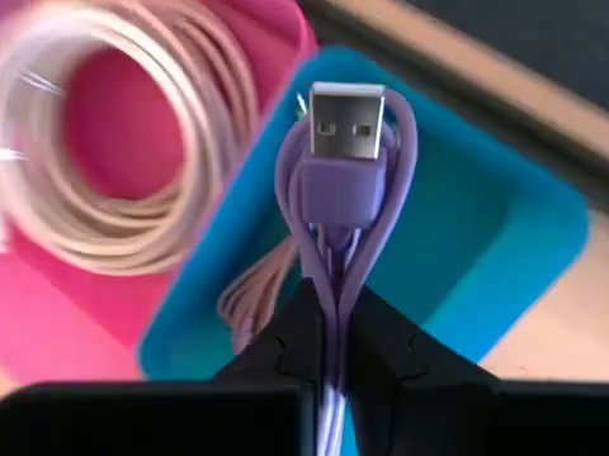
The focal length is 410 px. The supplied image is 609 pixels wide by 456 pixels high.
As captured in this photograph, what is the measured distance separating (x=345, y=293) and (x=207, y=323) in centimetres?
18.0

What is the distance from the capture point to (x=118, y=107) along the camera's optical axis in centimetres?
27.0

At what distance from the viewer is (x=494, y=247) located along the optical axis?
21.3 cm

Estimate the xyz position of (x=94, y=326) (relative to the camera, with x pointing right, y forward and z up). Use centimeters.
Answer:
(-15.5, 29.8, -7.2)

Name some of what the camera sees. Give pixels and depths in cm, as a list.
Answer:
- teal bin (485, 217): 21.4 cm

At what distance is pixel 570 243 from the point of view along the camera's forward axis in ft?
0.49

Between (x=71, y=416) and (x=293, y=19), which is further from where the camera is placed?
(x=293, y=19)

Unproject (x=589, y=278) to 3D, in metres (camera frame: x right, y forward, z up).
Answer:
(0.142, 0.207, -0.025)

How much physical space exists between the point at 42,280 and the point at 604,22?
63.6cm

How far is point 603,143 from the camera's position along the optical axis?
18.9cm

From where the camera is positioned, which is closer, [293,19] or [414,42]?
[293,19]

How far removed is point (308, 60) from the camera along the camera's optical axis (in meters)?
0.17

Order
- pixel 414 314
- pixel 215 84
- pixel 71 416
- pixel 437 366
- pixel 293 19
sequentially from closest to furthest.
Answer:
pixel 71 416 < pixel 437 366 < pixel 293 19 < pixel 215 84 < pixel 414 314

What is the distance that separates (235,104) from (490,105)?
125mm

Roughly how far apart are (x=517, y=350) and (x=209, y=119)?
0.20m

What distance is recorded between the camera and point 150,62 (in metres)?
0.19

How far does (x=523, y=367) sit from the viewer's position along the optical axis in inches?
8.73

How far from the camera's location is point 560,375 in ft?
0.71
